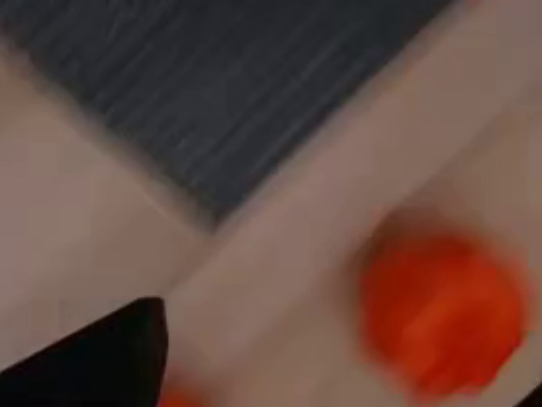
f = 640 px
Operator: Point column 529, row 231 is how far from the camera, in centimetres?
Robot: 31.5 cm from the camera.
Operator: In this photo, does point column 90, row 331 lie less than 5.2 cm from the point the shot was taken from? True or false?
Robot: False.
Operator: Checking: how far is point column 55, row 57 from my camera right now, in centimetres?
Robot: 24.2 cm from the camera.
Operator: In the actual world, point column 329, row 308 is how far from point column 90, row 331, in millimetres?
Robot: It's about 223 mm.
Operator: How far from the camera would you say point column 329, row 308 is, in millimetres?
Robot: 304 mm from the camera.
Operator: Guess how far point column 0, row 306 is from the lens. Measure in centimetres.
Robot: Roughly 26.9 cm.
